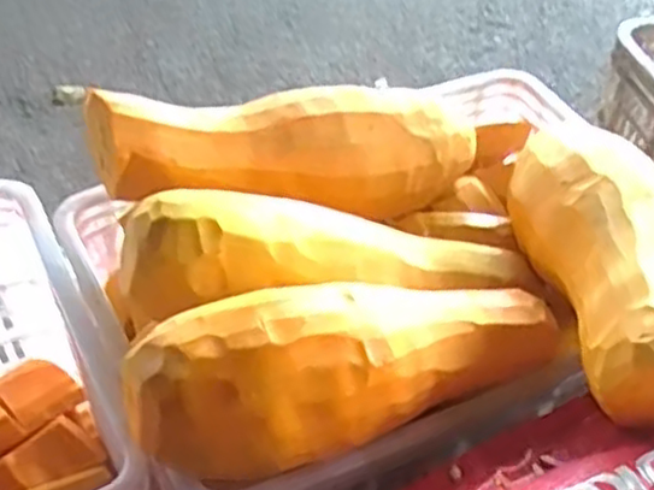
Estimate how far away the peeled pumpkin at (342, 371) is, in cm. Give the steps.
Edge pixels: (133, 433), (540, 297)
Physical size ≈ 29.6 cm
Size in the image = √((540 − 133)² + (433 − 297)²) = 429 px
Focal length ≈ 830 px
Distance from the camera = focal length × physical size ÷ size in the image = 830 × 29.6 ÷ 429 = 57.3 cm
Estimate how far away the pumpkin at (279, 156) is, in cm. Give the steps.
Edge pixels: (87, 137), (476, 156)
Physical size ≈ 33.7 cm
Size in the image = √((476 − 87)² + (156 − 137)²) = 389 px
Distance from the camera = focal length × physical size ÷ size in the image = 830 × 33.7 ÷ 389 = 71.9 cm
